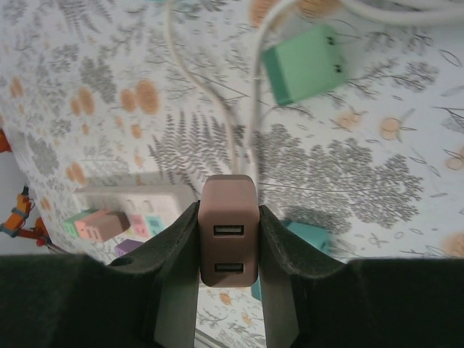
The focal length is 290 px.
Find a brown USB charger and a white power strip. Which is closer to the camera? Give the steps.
Brown USB charger: pixel (229, 210), depth ≈ 11.6 cm
White power strip: pixel (152, 208), depth ≈ 35.4 cm
Compare the depths: 11.6 < 35.4
Closer to the camera: brown USB charger
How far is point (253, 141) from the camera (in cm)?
26.2
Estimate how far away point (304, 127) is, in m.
0.227
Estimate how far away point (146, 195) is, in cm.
35.2
